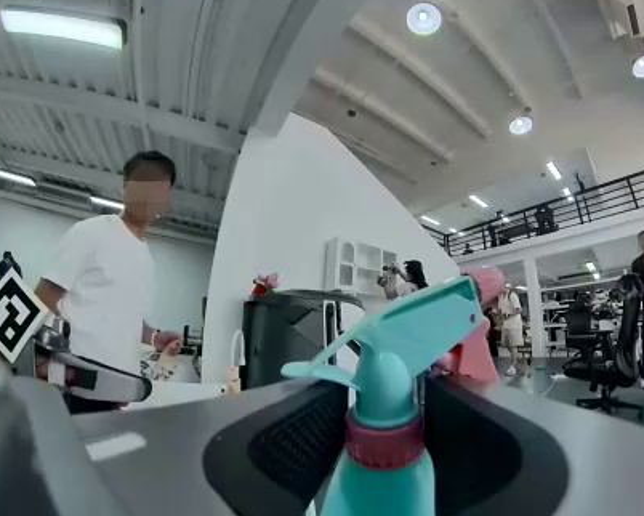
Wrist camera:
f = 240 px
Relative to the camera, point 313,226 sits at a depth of 2.85 m.
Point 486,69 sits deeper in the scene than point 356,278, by 0.64 m.
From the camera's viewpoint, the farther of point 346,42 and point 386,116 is point 386,116.
